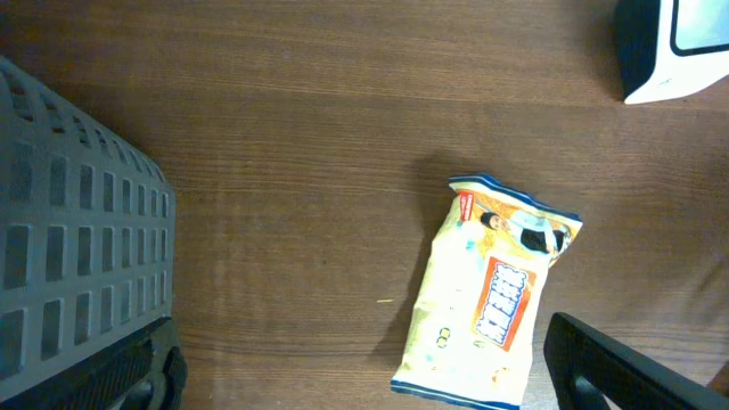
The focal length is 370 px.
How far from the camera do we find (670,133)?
0.41 m

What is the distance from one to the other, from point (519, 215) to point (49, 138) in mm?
337

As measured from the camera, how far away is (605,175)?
400mm

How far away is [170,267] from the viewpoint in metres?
0.35

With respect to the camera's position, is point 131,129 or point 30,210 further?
point 131,129

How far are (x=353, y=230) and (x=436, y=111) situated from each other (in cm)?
15.6

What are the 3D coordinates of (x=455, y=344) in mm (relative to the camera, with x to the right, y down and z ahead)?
(83, 130, 345)

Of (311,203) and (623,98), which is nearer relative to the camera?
(311,203)

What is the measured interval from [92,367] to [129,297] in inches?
8.59

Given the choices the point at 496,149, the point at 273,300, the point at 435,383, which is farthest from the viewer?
the point at 496,149

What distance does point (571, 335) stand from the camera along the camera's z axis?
0.08 metres

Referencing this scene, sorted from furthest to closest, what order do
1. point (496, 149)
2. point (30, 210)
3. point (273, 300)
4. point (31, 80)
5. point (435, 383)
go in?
point (496, 149)
point (273, 300)
point (435, 383)
point (31, 80)
point (30, 210)

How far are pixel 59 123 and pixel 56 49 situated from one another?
0.28 meters

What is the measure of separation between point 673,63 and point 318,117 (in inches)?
13.67

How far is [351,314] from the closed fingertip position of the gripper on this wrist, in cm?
28.6

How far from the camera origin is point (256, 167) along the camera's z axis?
380 mm

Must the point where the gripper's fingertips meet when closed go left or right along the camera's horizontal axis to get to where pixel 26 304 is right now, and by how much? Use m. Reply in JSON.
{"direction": "left", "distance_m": 0.144}

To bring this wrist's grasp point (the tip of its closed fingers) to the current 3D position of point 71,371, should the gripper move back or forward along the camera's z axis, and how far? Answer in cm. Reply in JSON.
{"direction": "back", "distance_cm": 2.6}

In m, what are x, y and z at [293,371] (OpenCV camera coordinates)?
(-0.072, 0.163, 0.362)

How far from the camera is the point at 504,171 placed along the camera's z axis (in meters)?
0.40

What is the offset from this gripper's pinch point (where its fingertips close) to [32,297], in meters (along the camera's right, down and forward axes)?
(-0.144, 0.006, 0.064)

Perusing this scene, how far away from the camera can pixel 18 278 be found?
151 millimetres

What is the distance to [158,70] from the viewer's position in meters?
0.38

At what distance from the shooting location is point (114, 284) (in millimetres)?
233

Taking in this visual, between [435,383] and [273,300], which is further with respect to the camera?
[273,300]

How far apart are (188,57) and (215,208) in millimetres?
164

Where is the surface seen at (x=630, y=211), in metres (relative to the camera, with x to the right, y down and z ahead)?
(0.287, 0.006, 0.398)
